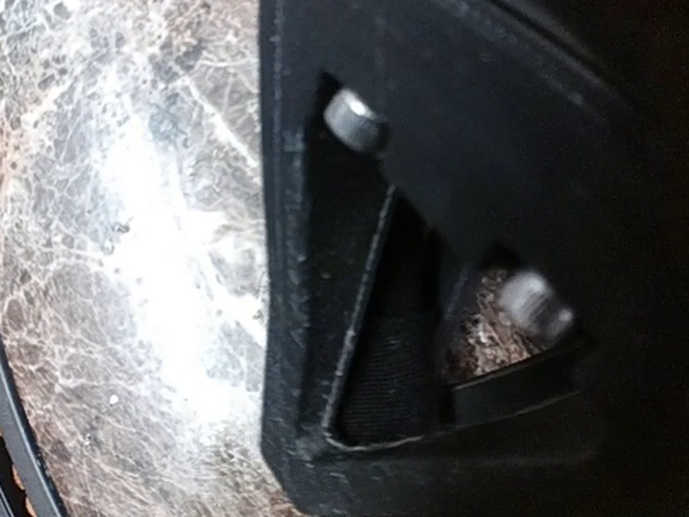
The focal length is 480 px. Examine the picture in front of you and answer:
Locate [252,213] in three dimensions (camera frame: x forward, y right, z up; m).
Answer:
(0.092, -0.018, 0.009)

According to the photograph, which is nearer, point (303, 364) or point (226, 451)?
point (303, 364)

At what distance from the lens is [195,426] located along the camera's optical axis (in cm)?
9.9

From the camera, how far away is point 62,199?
9.1cm

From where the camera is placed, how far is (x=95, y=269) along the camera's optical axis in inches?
3.68

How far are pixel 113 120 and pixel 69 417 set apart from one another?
6.9 cm

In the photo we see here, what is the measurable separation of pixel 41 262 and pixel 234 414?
0.05 metres

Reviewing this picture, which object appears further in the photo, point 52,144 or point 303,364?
point 52,144

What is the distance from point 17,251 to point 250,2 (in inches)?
2.94

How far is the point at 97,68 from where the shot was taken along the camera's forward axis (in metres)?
0.09

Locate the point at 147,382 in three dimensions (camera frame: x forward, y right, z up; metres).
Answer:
(0.097, -0.043, -0.027)

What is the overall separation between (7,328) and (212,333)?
0.05 m

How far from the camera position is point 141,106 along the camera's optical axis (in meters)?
0.09

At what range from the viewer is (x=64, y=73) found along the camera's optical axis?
0.287 feet

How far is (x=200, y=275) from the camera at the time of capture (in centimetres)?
9.4

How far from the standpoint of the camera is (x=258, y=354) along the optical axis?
0.315 feet

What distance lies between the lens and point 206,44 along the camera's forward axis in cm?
8.8

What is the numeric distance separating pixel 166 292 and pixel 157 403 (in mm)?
26

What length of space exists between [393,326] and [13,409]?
0.10 meters

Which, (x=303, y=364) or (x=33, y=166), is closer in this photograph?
(x=303, y=364)

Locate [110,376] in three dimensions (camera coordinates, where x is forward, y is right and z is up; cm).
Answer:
(9.7, -5.2, -2.7)
